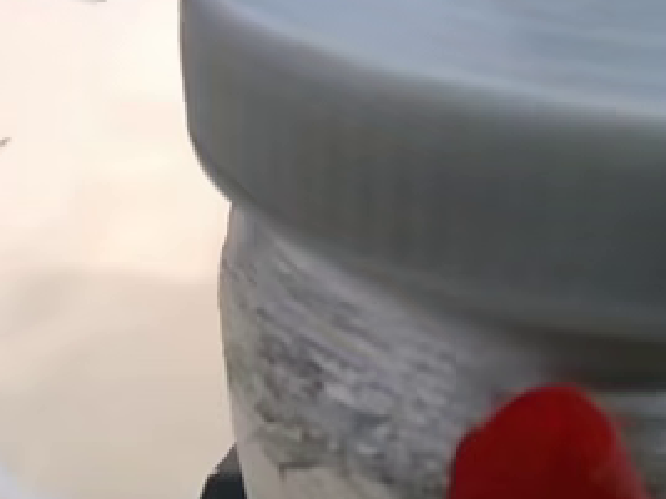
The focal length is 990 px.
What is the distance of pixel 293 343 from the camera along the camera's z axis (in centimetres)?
5.7

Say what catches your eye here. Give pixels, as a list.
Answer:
- grey lid (657, 83)

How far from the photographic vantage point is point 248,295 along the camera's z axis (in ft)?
0.195

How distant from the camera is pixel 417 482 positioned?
54mm

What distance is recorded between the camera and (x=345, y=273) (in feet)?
0.182
